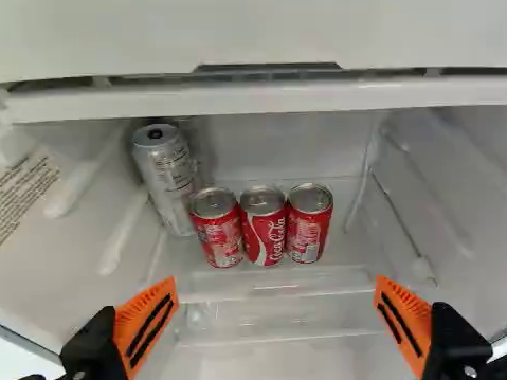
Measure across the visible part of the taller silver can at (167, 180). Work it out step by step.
Physical span ≈ 6.5 cm
Endpoints: (148, 189), (196, 168)
Span in the image = √((196 − 148)² + (189 − 168)²) = 52 px
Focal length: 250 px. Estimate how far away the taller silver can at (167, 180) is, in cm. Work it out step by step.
Depth = focal length × physical span / span in the image = 250 × 6.5 / 52 = 31.2 cm
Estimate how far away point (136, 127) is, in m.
0.33
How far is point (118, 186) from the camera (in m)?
0.29
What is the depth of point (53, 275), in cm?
20.4
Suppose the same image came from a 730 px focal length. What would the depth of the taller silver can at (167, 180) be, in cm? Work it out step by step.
Depth = focal length × physical span / span in the image = 730 × 6.5 / 52 = 91.2 cm
